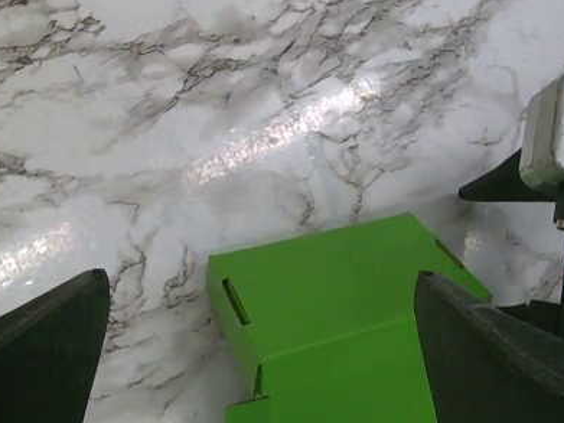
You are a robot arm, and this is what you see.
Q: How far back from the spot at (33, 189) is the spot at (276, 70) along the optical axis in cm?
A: 5.1 cm
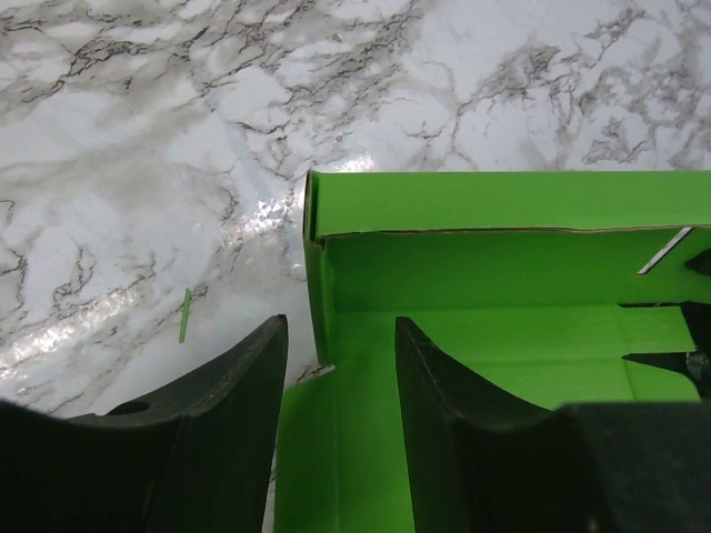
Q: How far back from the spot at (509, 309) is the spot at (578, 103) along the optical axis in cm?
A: 18.5 cm
